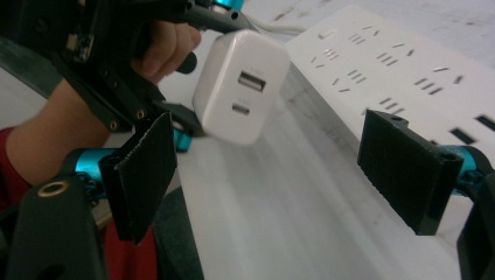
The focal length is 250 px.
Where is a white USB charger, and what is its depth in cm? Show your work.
Pixel: (248, 61)
Endpoints: (219, 137), (258, 34)
Apparent size = √((258 − 219)² + (137 − 34)²) = 110 px
Physical size ≈ 5.2 cm
Depth = focal length × physical size / apparent size = 250 × 5.2 / 110 = 11.8 cm
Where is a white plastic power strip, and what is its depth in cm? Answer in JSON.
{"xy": [374, 67], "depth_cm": 19.5}
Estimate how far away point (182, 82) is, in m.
0.41
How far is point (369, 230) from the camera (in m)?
0.16
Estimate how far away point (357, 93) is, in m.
0.19
